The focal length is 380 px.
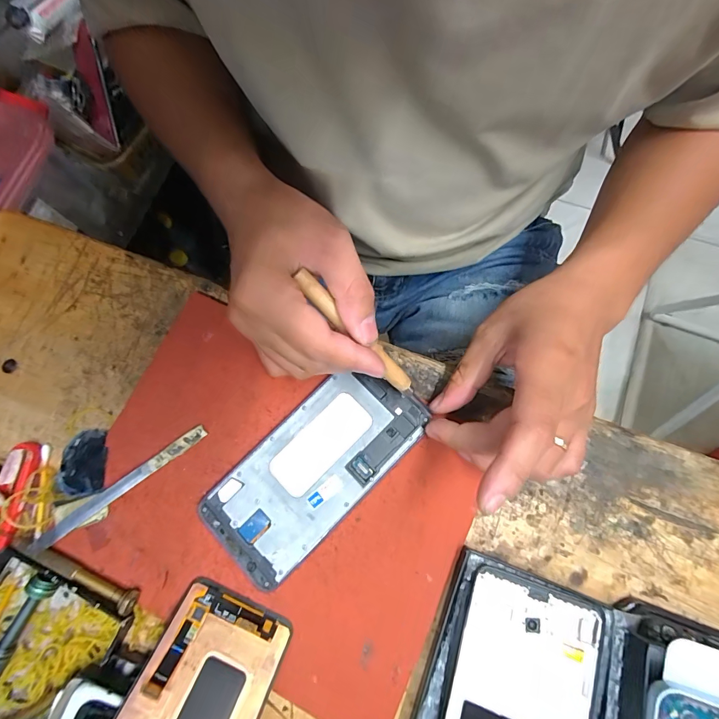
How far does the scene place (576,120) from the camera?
0.26 m

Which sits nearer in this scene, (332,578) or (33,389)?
(332,578)

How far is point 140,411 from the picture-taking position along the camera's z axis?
10.51 inches

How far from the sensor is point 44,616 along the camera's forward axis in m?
0.24

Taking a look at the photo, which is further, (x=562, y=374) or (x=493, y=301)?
(x=493, y=301)

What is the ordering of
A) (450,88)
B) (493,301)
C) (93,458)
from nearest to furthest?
(450,88)
(93,458)
(493,301)

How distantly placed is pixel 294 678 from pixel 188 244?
789 millimetres

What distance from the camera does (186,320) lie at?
28.1cm

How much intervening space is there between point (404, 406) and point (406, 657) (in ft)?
0.49

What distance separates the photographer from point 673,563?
0.25 m

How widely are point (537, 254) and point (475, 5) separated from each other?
0.27 meters

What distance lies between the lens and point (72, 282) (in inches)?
11.44

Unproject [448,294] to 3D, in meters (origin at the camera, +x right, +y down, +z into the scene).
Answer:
(0.093, -0.069, 0.399)

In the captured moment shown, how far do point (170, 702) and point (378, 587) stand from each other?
127 millimetres

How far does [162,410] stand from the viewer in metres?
0.27

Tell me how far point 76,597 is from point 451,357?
337 mm

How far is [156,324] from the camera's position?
286mm

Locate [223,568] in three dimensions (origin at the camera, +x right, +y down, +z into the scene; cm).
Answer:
(-8.8, 13.4, 24.5)

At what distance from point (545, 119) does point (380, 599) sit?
33.1 cm

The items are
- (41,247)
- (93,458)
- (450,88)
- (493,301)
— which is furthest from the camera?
(493,301)

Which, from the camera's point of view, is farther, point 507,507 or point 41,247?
point 41,247

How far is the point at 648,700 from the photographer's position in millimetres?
193

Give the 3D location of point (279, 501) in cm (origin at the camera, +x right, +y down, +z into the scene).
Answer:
(-5.3, 9.2, 24.8)
